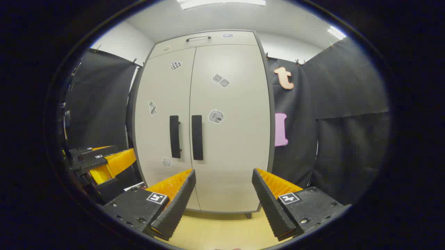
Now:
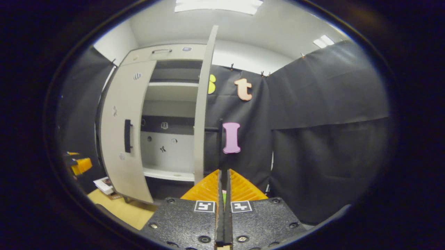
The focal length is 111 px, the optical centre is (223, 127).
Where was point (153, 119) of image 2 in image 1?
hidden
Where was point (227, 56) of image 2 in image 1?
hidden
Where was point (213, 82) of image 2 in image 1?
hidden
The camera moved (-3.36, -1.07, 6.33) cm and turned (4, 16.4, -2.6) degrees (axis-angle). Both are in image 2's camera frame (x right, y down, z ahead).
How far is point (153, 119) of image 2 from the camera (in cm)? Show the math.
Same point in image 1: hidden, so can't triangulate
Estimated depth ~ 62.9 cm
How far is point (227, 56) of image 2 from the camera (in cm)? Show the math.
Same point in image 1: hidden, so can't triangulate
Estimated depth ~ 109.0 cm
